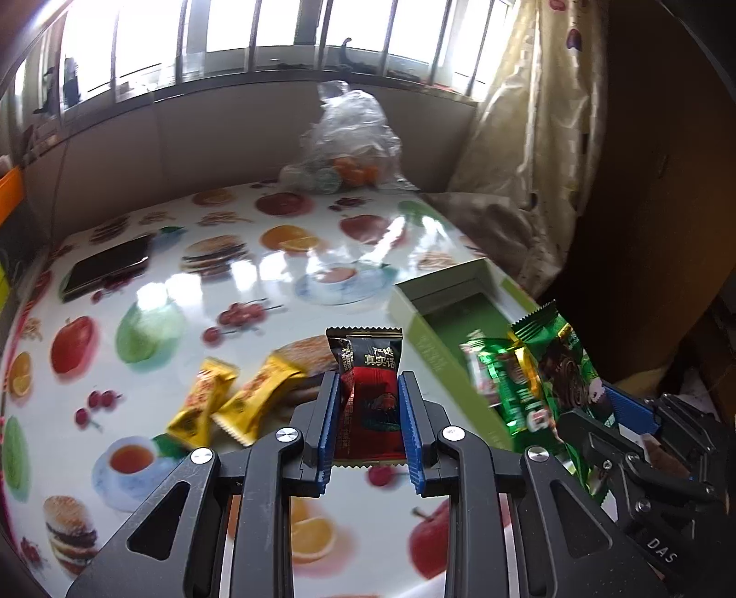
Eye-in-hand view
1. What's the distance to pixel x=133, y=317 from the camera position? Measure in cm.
23.5 cm
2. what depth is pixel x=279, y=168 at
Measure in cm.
50.8 cm
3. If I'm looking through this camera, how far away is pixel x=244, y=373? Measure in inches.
8.8 in
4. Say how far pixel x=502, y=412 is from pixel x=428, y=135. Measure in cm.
66.3 cm
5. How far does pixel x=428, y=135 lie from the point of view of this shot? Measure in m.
0.604 m
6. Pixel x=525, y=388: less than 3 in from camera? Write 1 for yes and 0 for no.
0
